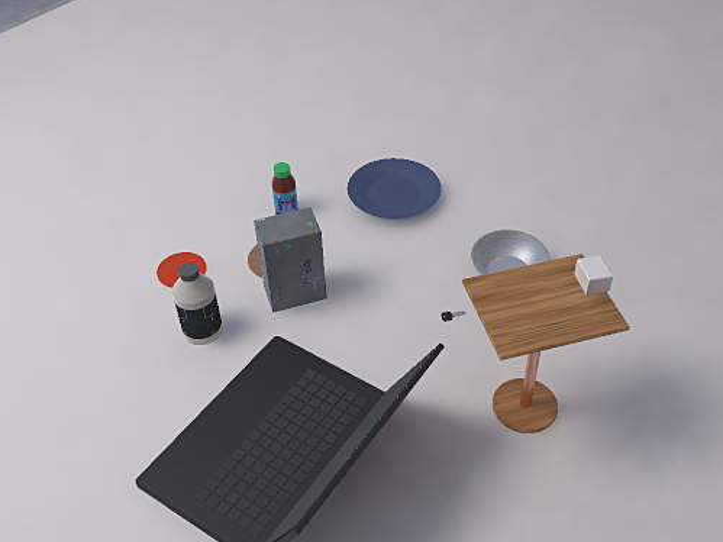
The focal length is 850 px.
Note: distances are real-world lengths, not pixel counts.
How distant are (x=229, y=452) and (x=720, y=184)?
1.07 m

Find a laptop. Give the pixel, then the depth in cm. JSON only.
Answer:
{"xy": [273, 447], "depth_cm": 123.9}

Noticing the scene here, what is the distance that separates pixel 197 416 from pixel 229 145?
68.3 cm

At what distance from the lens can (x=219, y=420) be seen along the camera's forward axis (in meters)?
1.27

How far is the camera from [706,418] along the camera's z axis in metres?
1.27

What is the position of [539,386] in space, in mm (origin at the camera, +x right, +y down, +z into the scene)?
(275, 178, 1306)

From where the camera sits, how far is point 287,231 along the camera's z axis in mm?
1348

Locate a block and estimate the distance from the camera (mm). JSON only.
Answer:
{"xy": [593, 274], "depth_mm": 1113}

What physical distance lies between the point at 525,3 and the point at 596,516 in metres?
1.44

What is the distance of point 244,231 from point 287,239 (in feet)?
0.89

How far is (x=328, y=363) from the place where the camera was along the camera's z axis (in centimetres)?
134.5

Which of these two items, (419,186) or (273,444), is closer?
(273,444)

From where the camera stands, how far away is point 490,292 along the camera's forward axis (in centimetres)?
113.8

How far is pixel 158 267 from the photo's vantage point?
1.52 meters

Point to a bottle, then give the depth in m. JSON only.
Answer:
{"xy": [197, 306], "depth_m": 1.330}

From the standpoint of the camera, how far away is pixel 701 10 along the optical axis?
2.12 meters

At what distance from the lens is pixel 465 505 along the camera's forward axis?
117.9cm

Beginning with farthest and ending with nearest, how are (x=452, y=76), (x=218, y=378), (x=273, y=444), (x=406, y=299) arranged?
(x=452, y=76)
(x=406, y=299)
(x=218, y=378)
(x=273, y=444)

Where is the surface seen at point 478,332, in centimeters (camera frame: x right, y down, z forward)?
(19.3, 10.2, 139.6)

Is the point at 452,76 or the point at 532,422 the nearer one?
the point at 532,422
